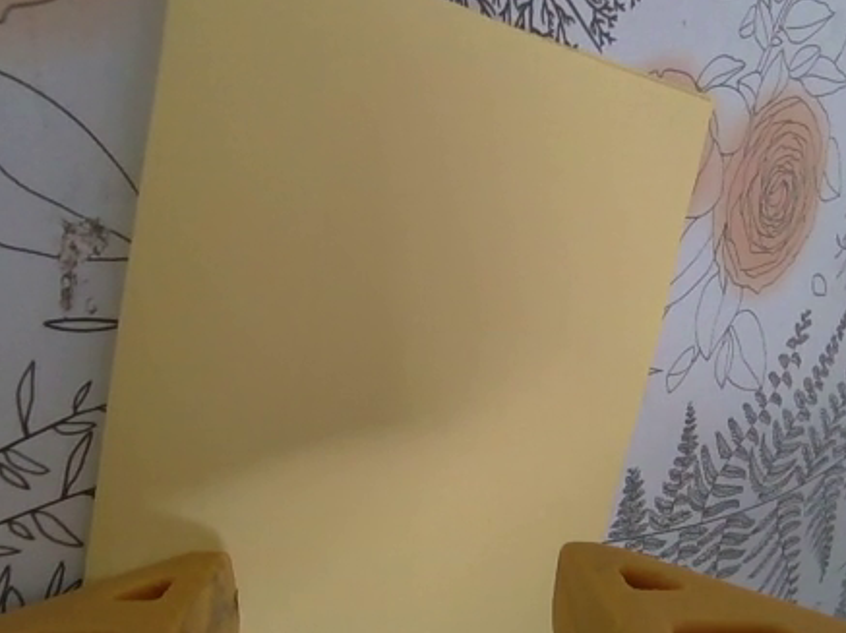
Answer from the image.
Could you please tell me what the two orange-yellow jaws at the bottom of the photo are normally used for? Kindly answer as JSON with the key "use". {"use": "gripping and picking up objects"}
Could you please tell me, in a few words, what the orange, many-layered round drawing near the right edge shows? A rose-like flower
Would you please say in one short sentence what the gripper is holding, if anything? The gripper does not appear to be holding anything, as its fingers are apart with nothing clasped between them.
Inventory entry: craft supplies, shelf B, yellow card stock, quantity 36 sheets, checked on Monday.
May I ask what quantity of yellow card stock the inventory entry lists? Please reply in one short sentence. The entry lists 36 sheets of yellow card stock.
Work out how far the gripper fingertips are from the sheet at column 407, row 339. Round it. Reply in plain English. Distance from the claw tips to the sheet at column 407, row 339 is estimated at 3 cm.
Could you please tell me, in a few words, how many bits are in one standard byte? Eight bits
